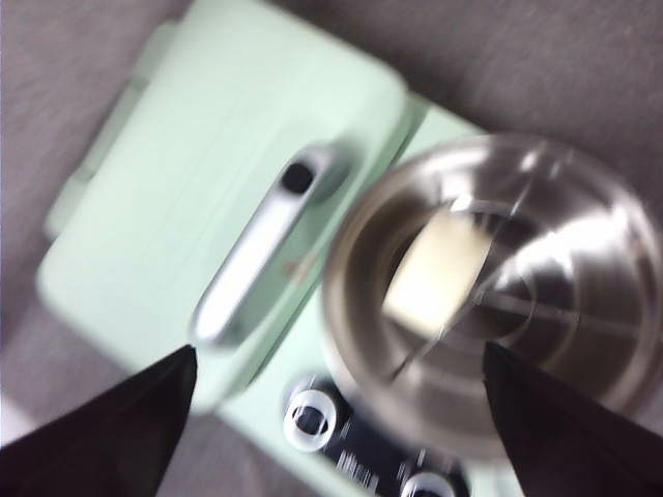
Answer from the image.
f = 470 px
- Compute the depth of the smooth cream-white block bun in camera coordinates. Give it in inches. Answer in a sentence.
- That's 9 inches.
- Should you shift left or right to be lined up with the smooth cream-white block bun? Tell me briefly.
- Confirmed: right.
